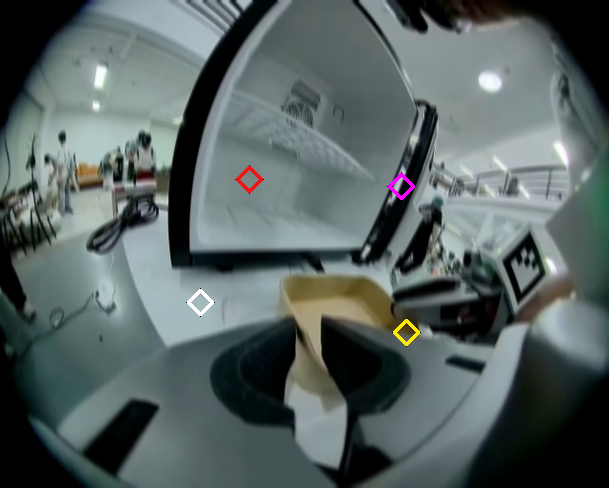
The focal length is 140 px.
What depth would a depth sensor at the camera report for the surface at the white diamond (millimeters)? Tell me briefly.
Maybe 136mm.

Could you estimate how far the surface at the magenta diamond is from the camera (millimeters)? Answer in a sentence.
That's 304mm.

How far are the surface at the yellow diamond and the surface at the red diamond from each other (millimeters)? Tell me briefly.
roughly 411mm

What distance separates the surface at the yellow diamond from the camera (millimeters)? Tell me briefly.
Roughly 148mm from the viewpoint.

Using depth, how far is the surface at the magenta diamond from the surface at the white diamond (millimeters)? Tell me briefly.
About 449mm.

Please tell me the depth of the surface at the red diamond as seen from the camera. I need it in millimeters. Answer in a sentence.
The camera is 310mm from the surface at the red diamond.

